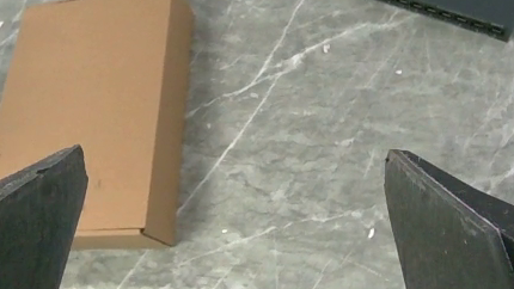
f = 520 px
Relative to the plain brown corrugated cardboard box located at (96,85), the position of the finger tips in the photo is lower.
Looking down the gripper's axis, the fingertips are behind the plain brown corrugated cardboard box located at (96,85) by 24.8 centimetres.
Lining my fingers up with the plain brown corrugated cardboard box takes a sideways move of 15.0 centimetres left.
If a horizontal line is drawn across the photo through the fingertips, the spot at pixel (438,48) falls above it.
